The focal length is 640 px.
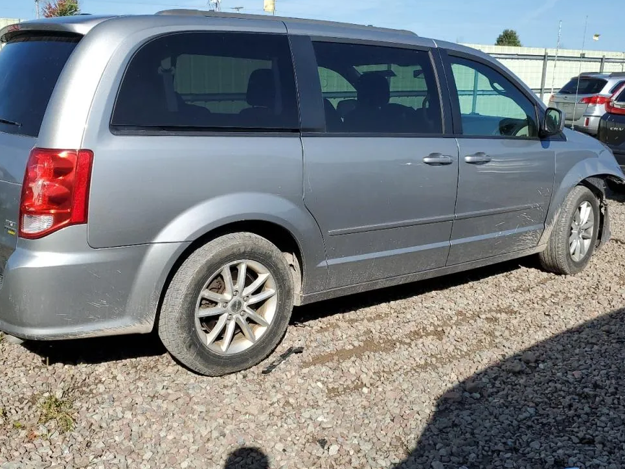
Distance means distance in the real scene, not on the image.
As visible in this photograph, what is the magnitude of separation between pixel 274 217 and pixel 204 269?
49 cm

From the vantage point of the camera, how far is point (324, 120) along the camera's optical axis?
12.3ft

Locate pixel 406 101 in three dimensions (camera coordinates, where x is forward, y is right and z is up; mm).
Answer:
(4232, 620, 881)

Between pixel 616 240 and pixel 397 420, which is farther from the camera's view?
pixel 616 240

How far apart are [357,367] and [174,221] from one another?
4.61 ft

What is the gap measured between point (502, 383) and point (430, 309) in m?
1.12

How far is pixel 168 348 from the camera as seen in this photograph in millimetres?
3387

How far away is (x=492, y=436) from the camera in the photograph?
3101 mm

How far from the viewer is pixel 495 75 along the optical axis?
495cm

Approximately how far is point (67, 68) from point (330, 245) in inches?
69.2

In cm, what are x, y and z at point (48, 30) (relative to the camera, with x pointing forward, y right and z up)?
(327, -138, 107)

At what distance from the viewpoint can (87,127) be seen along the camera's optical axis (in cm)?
294

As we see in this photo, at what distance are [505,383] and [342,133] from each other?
5.58 feet

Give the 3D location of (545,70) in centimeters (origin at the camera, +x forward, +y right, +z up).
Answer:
(1714, 621, 436)

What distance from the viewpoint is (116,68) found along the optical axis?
3052 mm

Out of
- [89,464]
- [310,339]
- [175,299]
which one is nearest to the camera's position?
[89,464]

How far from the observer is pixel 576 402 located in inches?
135

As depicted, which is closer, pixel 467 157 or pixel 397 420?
pixel 397 420

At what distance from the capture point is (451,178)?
171 inches

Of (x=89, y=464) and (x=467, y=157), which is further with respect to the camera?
(x=467, y=157)

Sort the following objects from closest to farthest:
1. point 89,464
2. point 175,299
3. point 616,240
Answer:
point 89,464
point 175,299
point 616,240

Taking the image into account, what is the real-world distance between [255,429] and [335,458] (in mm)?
428

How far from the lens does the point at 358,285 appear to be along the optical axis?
4157mm
